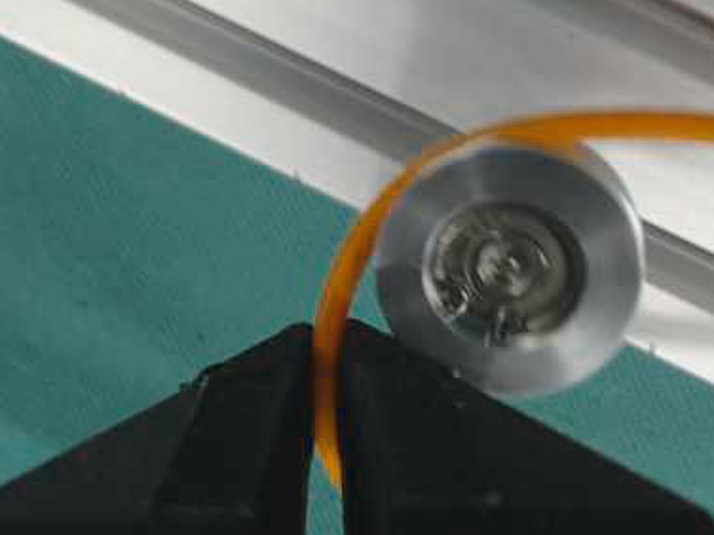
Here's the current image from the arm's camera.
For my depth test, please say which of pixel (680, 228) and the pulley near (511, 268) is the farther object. pixel (680, 228)
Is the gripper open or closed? Closed.
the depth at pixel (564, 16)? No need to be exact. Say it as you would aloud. nineteen centimetres
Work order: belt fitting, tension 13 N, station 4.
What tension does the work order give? The work order gives a tension of 13 N.
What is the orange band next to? The orange band is next to the round metal pulley, curving along its edge.
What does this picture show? Black gripper fingers hold an orange band that curves around a round metal pulley, with a silver metal rail and a green surface behind.
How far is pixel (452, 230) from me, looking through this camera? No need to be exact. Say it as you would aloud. sixteen centimetres
